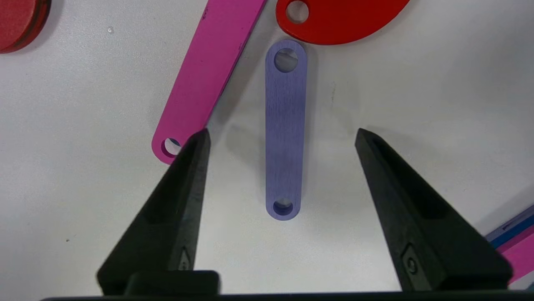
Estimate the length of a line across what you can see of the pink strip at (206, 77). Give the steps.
True span ≈ 2.1 cm
Endpoints: (181, 65), (225, 86)
Apparent span = √((225 - 181)² + (86 - 65)²) = 49 px
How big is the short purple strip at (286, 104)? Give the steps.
True span ≈ 8.9 cm
Endpoints: (286, 39), (286, 220)
Apparent span = 220 - 39 = 181 px
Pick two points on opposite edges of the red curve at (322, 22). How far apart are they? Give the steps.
True span ≈ 4.4 cm
Endpoints: (278, 22), (389, 22)
Apparent span = 389 - 278 = 111 px
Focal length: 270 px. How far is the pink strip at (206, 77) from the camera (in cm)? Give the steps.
Depth = focal length · true span / apparent span = 270 · 2.1 / 49 = 11.6 cm
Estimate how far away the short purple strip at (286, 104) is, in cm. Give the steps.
Depth = focal length · true span / apparent span = 270 · 8.9 / 181 = 13.3 cm
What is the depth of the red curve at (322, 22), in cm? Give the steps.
Depth = focal length · true span / apparent span = 270 · 4.4 / 111 = 10.7 cm
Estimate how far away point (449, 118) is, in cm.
12.4
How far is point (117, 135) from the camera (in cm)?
13.8
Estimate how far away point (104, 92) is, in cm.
13.1
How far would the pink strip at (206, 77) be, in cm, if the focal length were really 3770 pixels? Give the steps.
Depth = focal length · true span / apparent span = 3770 · 2.1 / 49 = 161.6 cm
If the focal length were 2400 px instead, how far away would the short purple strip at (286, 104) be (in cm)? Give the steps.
Depth = focal length · true span / apparent span = 2400 · 8.9 / 181 = 118.0 cm
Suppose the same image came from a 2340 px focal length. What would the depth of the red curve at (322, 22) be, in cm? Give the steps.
Depth = focal length · true span / apparent span = 2340 · 4.4 / 111 = 92.8 cm
